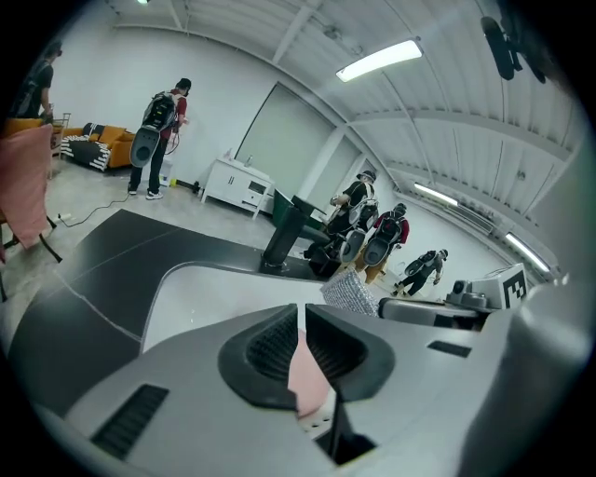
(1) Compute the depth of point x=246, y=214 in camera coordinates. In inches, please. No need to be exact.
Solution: 94 inches, roughly.
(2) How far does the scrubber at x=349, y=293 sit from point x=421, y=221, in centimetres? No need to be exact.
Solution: Somewhere around 482 centimetres.
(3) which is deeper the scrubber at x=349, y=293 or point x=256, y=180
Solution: Point x=256, y=180 lies farther out.
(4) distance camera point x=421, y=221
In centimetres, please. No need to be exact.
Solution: 336 centimetres from the camera.
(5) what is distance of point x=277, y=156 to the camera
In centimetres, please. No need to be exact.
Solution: Point x=277, y=156 sits about 253 centimetres away.
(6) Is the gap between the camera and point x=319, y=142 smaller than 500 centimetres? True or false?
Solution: true
